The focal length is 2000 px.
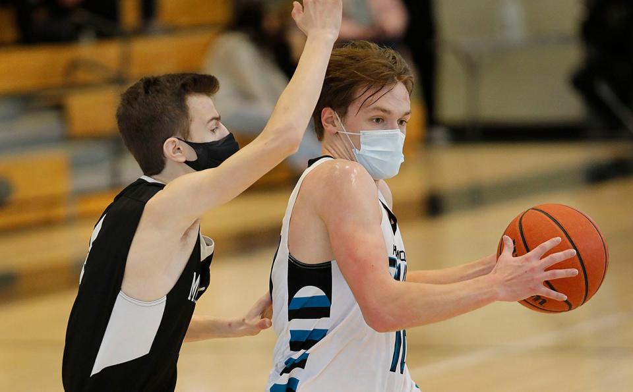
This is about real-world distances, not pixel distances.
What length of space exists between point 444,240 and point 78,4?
7.23 m

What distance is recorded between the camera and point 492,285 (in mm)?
4172

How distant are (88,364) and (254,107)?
14300 millimetres

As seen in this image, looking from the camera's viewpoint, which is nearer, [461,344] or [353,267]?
[353,267]

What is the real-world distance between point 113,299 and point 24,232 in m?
12.0

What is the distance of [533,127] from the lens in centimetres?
2609

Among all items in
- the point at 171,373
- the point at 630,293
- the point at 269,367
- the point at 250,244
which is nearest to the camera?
the point at 171,373

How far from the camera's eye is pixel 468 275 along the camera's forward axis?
17.4 feet

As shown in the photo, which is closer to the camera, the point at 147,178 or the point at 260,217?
the point at 147,178

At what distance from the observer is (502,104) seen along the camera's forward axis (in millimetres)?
26187

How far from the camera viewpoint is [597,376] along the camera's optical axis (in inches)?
338

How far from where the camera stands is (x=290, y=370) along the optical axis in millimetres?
4797

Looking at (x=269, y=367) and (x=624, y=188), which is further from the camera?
(x=624, y=188)

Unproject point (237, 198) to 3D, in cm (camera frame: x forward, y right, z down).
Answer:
(1948, -77, 3)

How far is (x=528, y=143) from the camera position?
25250 mm

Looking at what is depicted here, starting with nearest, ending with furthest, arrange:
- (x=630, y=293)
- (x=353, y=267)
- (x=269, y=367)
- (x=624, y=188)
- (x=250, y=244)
(x=353, y=267) < (x=269, y=367) < (x=630, y=293) < (x=250, y=244) < (x=624, y=188)

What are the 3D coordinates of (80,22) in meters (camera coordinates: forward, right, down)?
(20.20, -2.38, -1.75)

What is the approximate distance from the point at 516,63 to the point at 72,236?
439 inches

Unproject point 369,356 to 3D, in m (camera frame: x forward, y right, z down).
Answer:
(4.75, 0.13, 0.38)

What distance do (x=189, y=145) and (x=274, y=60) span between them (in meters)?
14.8

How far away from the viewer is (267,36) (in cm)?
1948

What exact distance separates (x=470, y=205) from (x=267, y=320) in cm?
1202

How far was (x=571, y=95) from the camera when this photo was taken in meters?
25.3
